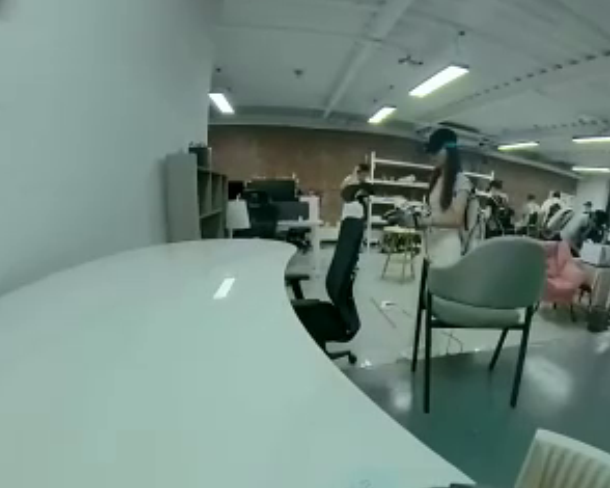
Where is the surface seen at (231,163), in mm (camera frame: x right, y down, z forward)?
(-1372, -1484, 6347)

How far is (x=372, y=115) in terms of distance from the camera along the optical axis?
574.7 centimetres

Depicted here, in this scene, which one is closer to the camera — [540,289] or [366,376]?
[540,289]

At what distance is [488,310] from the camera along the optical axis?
103.1 centimetres

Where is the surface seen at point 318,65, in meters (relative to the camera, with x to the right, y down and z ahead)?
(0.036, -2.333, 4.252)

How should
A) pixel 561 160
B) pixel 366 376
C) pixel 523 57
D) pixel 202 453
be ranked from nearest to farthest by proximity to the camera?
1. pixel 202 453
2. pixel 366 376
3. pixel 523 57
4. pixel 561 160

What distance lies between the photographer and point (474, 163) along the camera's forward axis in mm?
4975

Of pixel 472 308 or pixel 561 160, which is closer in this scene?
pixel 472 308

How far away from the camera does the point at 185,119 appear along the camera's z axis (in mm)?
1825

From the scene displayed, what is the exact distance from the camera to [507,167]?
4.801 meters

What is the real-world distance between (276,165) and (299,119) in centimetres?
91.1

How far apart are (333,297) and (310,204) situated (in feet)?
8.986

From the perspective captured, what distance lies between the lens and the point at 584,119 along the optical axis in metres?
3.789

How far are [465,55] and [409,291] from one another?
9.412 feet

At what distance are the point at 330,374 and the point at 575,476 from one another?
23.4cm

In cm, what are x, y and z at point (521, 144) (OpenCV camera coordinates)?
(347.3, -197.1, 465.5)

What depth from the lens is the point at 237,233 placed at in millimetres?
2327

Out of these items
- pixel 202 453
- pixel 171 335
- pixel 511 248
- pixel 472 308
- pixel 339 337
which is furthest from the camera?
pixel 339 337

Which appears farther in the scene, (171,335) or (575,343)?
(575,343)

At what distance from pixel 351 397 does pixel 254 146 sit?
21.138ft

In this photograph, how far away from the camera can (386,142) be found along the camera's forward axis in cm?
588.8

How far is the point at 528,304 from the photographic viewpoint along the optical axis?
3.079 feet

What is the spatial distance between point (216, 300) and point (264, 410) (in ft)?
0.720
